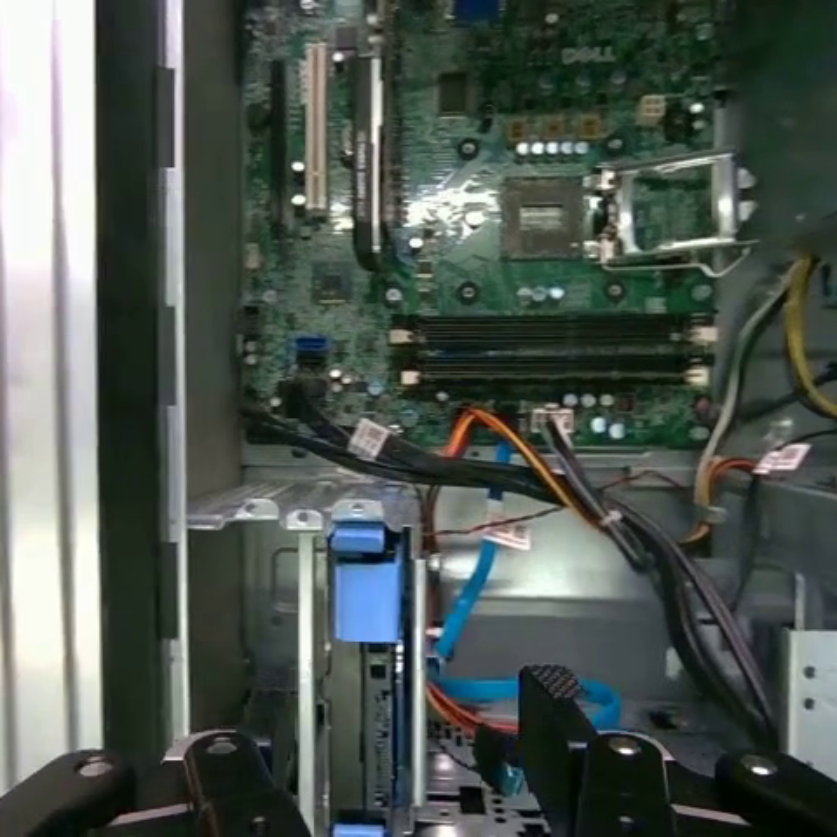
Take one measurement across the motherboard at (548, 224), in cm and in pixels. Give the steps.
True size: about 24.5 cm
Edges: (244, 224), (734, 224)
Size in pixels = 734 - 244 = 490 px
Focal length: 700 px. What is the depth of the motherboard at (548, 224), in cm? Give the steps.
Distance from the camera = focal length * true size / size in pixels = 700 * 24.5 / 490 = 35.0 cm
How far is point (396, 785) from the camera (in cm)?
24.0
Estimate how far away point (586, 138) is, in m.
0.352
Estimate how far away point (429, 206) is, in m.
0.364
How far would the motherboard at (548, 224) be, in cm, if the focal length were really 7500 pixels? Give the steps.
Distance from the camera = focal length * true size / size in pixels = 7500 * 24.5 / 490 = 375.0 cm
